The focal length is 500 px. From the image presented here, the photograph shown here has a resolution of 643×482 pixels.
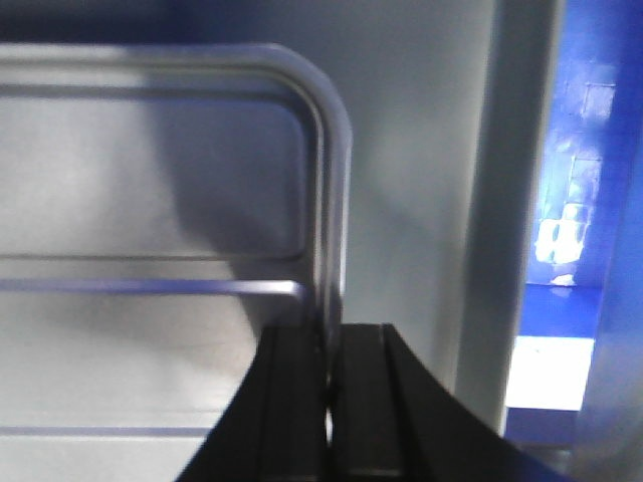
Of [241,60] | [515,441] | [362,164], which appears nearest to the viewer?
[241,60]

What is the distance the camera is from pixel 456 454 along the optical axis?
0.066m

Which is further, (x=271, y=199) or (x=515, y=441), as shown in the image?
(x=515, y=441)

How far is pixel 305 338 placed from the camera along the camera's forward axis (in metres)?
0.104

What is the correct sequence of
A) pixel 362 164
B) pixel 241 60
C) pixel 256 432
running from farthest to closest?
pixel 362 164 > pixel 241 60 > pixel 256 432

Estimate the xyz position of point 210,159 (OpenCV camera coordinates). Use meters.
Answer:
(-0.025, -0.015, 0.112)

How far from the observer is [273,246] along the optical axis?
0.118 meters

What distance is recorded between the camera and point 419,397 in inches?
3.20

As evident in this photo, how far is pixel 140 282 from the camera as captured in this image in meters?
0.120

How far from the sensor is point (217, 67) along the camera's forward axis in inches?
3.95

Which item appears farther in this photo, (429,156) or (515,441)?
(515,441)

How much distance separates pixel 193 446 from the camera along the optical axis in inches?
5.37

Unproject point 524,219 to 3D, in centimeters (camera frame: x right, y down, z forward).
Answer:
(5.4, -0.2, 13.2)

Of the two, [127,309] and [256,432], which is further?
[127,309]

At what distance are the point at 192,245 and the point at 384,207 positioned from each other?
0.171 feet

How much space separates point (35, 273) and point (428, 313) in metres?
0.106

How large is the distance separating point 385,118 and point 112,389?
9.9 cm

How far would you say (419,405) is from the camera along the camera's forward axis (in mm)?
79

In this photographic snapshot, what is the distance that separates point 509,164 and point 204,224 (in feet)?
0.258

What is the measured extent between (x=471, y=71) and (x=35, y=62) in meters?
0.098

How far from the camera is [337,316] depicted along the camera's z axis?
109mm

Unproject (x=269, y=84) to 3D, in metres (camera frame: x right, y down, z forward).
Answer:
(-0.011, -0.029, 0.103)

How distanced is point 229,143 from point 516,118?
0.234ft
